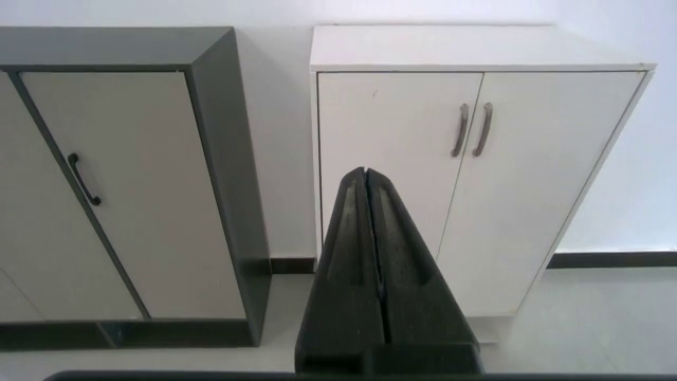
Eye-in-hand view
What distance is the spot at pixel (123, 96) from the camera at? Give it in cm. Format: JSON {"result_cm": 49.1}
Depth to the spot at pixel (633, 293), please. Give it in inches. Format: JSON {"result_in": 40.4}
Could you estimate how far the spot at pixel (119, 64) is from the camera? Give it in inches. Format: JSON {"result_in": 18.5}
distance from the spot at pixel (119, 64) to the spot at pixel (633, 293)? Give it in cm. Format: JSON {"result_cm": 135.8}
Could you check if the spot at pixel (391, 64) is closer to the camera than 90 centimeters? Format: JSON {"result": true}
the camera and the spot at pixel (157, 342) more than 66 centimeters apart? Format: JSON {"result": true}
